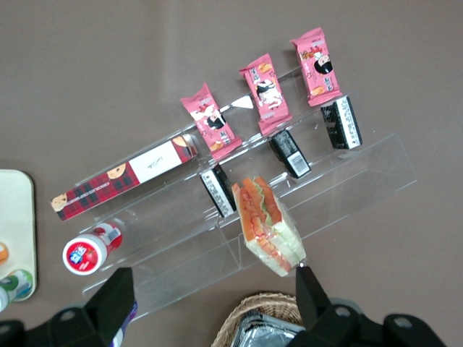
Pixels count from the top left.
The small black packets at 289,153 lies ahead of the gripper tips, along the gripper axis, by 10.1 in.
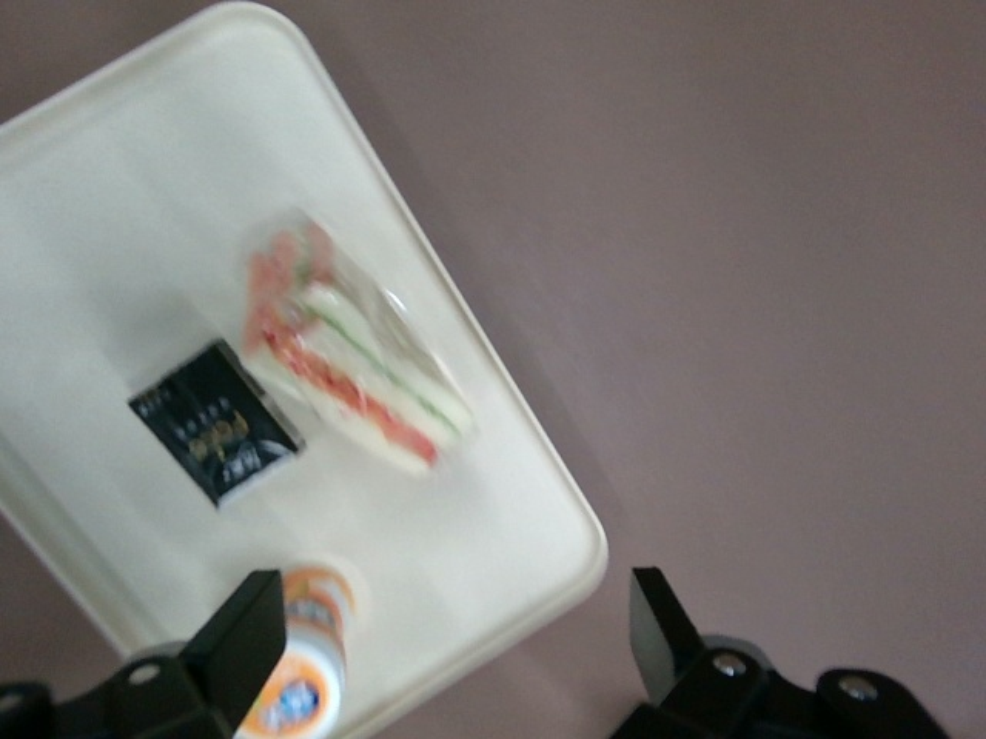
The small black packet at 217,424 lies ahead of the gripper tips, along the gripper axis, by 5.9 in.
